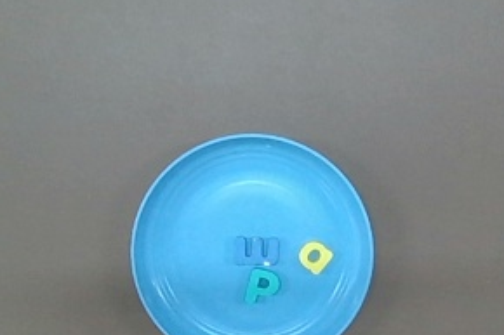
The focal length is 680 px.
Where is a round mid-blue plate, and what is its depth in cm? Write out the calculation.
Pixel: (252, 240)
Edges: (132, 252), (372, 252)
Apparent size = 372 - 132 = 240 px
True size ≈ 19.6 cm
Distance from the camera = focal length × true size / apparent size = 680 × 19.6 / 240 = 55.5 cm
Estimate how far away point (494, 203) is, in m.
0.572
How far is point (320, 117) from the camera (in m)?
0.559
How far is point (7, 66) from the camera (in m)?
0.548
